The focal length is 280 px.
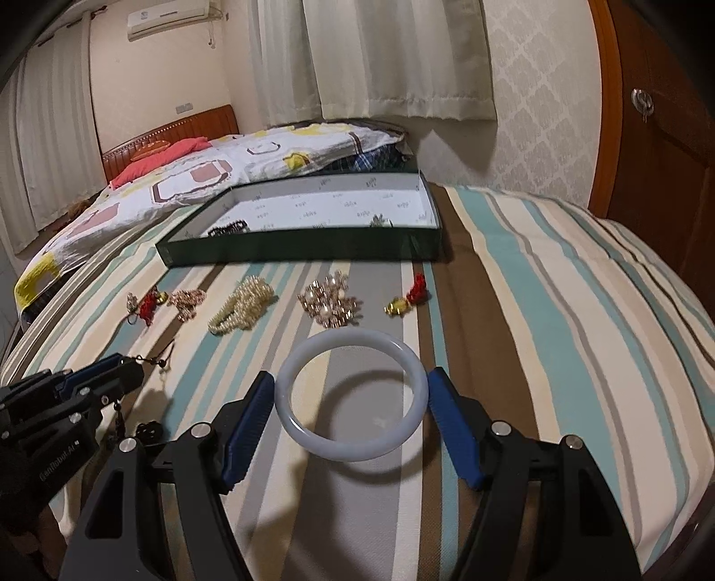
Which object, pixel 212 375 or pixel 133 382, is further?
pixel 212 375

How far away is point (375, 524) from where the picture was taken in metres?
0.09

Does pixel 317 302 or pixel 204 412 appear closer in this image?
pixel 204 412

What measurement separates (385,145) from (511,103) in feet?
1.58

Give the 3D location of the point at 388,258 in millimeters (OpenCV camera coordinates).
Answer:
(36, -43, 248)

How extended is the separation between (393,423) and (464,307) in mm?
105

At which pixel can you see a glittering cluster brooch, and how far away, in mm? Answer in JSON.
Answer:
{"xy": [330, 301], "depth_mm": 196}

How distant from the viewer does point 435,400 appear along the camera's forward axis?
0.348 feet

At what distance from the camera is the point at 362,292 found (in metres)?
0.22

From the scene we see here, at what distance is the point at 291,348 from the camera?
180 mm

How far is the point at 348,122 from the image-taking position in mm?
1033

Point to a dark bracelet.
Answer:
(227, 229)

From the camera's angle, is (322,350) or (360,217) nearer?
(322,350)

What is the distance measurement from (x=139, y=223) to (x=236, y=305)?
1.967 ft

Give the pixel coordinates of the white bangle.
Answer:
[351,397]

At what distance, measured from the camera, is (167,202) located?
57.5 centimetres

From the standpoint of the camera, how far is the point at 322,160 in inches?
31.23

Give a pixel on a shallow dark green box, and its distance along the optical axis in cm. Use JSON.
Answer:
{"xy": [303, 254], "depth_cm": 25.8}

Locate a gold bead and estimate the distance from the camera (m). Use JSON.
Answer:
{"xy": [410, 297], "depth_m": 0.200}

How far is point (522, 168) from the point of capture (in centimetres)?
63.9

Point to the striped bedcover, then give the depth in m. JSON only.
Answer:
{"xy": [558, 321], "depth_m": 0.169}

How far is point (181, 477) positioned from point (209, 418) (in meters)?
0.10

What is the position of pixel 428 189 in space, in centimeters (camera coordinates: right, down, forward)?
(10.1, -14.9, 31.6)
